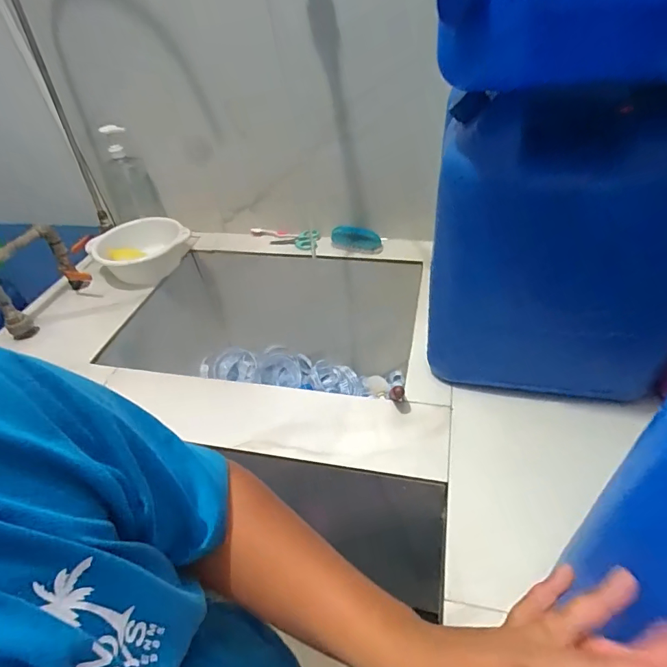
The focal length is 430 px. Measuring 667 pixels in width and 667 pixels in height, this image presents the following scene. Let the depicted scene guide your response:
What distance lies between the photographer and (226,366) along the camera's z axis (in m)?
1.24

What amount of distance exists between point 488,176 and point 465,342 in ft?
0.82

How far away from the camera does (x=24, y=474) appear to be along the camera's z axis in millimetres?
205

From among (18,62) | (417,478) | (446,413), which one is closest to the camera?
(417,478)

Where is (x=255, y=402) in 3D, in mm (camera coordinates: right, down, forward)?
(-128, 113, 713)

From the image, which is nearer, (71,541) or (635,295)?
(71,541)

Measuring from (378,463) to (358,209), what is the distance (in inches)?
25.68

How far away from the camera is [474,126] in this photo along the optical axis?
472 millimetres

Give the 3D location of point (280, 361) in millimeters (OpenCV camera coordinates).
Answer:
(-154, 83, 1266)

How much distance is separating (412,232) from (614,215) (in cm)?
62.9

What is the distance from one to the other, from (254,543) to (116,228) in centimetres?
95.0

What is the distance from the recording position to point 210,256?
1.11m

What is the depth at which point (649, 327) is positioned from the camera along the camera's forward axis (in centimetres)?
51.2

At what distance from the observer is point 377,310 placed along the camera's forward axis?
45.15 inches

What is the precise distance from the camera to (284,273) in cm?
110.3

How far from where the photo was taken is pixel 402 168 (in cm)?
93.1

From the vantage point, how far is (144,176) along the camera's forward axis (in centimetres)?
107.8

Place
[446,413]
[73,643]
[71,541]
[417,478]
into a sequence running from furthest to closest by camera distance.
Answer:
[446,413] → [417,478] → [71,541] → [73,643]

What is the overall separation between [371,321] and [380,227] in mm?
252

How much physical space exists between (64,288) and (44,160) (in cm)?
31.5

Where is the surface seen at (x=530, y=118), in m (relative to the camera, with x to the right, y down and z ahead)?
(0.196, -0.213, 0.436)

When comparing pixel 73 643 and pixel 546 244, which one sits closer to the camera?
pixel 73 643

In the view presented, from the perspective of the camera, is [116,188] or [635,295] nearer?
[635,295]
